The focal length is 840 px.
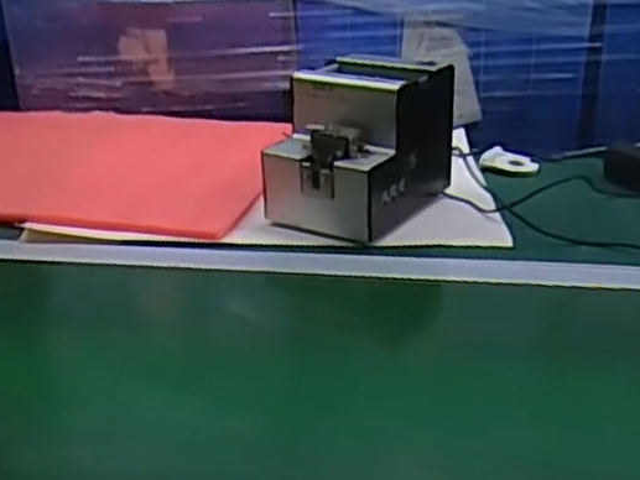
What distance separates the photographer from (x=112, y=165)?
41.24 inches

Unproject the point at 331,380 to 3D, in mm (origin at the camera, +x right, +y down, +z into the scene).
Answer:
(19, 232, 1385)

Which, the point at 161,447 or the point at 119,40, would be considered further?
the point at 161,447

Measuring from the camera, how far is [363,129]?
0.825 m

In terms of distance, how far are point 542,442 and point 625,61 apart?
0.588 metres

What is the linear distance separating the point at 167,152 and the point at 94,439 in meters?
0.551

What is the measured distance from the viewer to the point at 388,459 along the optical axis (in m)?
1.377

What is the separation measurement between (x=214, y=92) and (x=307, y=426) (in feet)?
1.880

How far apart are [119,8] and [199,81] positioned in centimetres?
14.5

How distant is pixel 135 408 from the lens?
136.7cm

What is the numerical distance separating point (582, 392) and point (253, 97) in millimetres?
666

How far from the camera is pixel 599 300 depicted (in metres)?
1.252

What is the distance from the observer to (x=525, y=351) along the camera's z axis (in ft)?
4.288

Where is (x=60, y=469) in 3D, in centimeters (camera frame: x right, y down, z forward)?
(-41.4, 36.6, 135.4)

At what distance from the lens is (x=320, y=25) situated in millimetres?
1157

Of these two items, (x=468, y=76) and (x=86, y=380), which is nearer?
(x=468, y=76)

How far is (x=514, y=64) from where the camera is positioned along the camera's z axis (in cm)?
114.4

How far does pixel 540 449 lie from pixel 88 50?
90.0cm

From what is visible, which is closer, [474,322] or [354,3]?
[354,3]

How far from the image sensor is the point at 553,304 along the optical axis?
1.284 meters

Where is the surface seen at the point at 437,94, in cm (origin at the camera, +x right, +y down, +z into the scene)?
(12.2, -15.1, 86.8)
